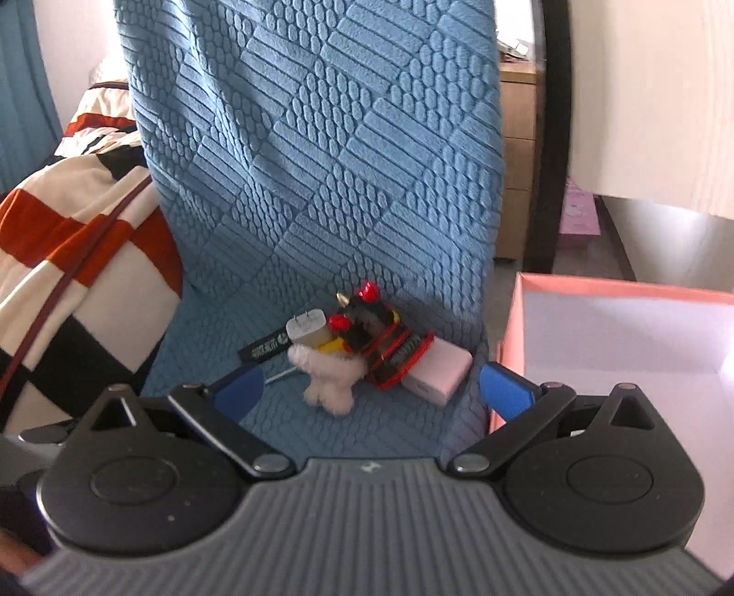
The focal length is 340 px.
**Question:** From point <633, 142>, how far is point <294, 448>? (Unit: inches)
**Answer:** Approximately 14.8 in.

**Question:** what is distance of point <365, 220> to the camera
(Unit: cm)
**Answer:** Point <365, 220> sits about 24.7 cm away.

